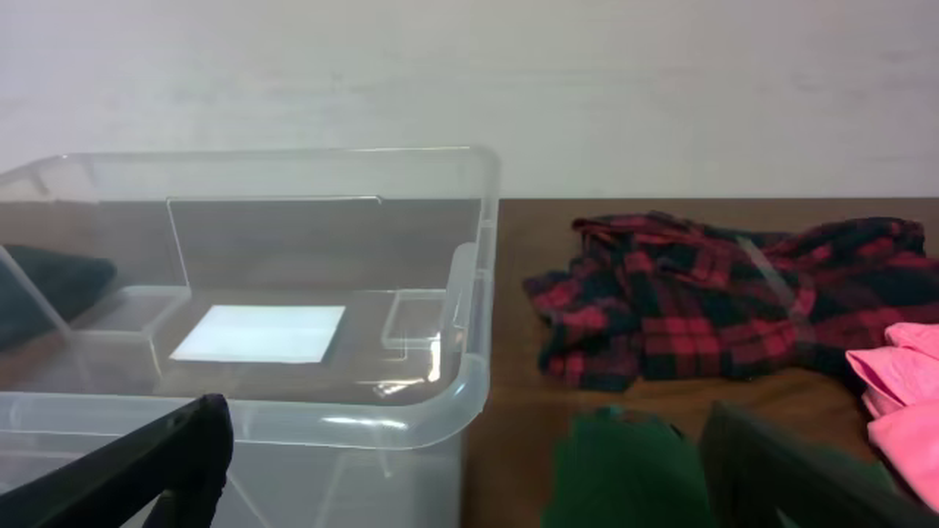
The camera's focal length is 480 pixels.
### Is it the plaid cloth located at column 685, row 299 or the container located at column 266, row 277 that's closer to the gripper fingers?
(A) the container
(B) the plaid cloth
(B)

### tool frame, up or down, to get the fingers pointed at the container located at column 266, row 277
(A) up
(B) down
(B)

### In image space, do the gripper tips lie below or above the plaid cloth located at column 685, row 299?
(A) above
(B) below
(B)

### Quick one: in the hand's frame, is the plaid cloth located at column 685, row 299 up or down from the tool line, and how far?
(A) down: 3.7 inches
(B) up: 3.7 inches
(A)

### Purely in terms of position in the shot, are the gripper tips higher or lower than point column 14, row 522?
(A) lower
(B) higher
(B)

